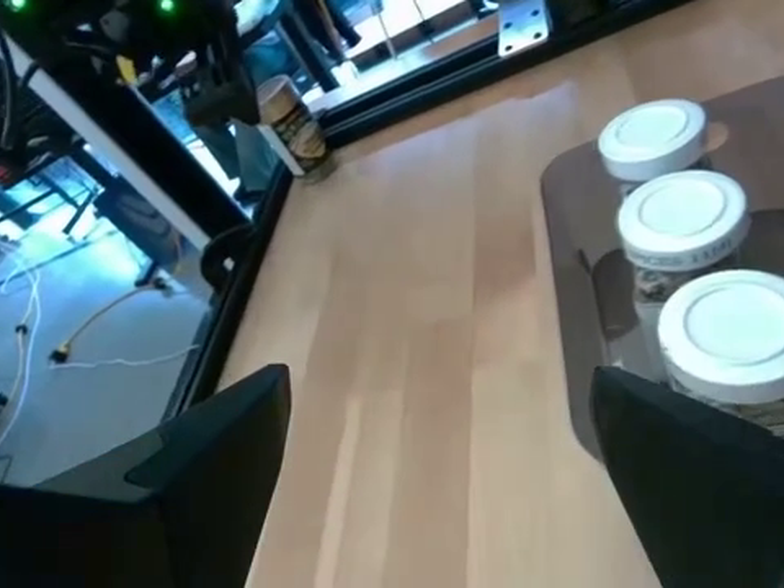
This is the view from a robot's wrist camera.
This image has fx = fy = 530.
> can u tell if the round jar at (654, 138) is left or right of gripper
right
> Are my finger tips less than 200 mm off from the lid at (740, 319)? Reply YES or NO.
YES
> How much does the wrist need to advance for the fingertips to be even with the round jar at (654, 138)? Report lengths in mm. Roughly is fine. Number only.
151
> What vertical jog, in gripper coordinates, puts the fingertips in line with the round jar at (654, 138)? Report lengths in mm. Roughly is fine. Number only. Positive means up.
43
